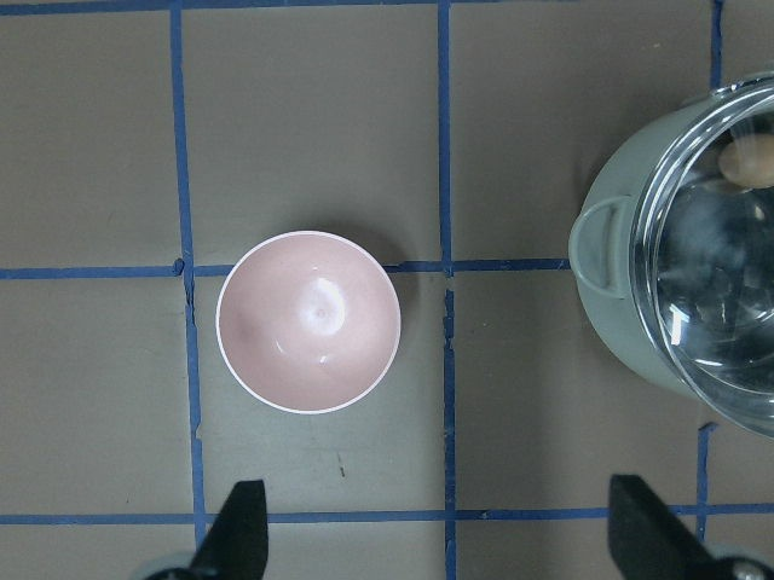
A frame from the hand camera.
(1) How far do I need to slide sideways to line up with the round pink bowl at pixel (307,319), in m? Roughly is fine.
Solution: Left by 0.09 metres
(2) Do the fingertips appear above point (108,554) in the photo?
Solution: Yes
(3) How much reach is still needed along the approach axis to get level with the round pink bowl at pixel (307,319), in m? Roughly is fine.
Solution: 0.36 metres
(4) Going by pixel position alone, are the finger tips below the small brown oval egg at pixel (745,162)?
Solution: Yes
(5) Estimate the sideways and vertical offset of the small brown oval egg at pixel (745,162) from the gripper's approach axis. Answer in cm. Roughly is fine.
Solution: Right by 27 centimetres; up by 13 centimetres
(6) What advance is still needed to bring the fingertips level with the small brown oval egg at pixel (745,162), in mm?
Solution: 290 millimetres
